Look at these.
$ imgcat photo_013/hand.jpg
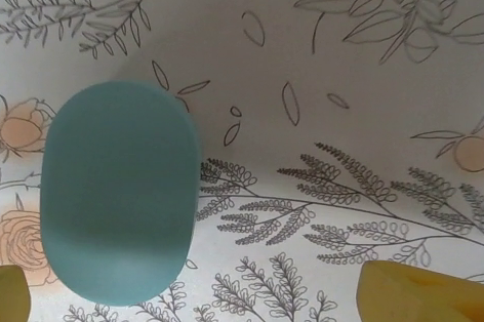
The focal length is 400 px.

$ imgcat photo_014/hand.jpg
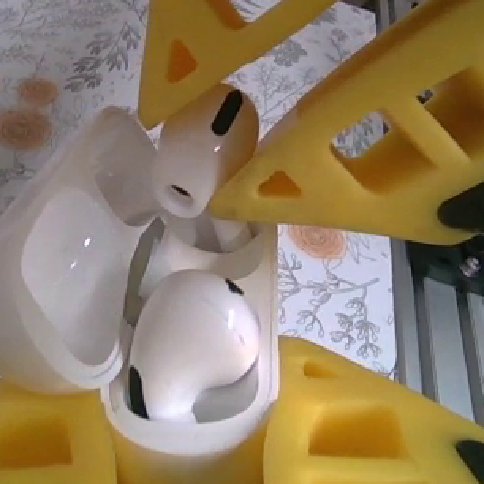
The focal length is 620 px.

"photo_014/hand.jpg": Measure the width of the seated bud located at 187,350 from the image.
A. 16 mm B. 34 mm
A
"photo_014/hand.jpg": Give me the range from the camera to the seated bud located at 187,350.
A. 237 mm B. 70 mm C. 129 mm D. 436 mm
B
